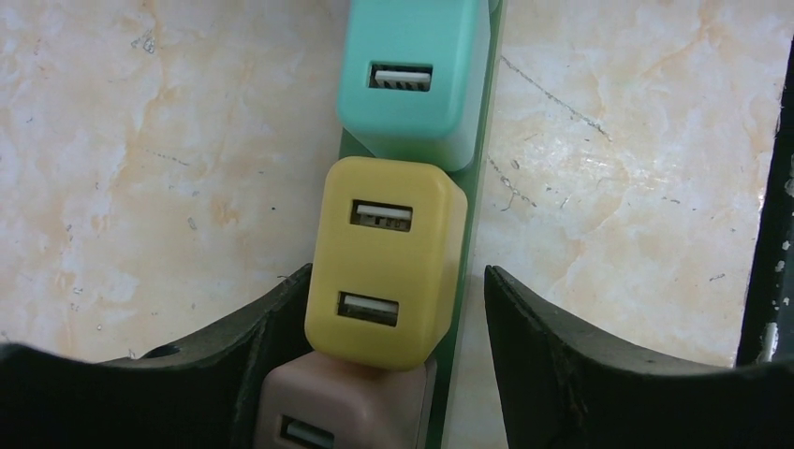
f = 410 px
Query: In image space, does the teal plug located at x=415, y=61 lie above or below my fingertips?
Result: Above
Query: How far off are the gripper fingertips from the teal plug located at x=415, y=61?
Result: 0.087m
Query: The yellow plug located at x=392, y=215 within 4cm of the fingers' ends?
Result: No
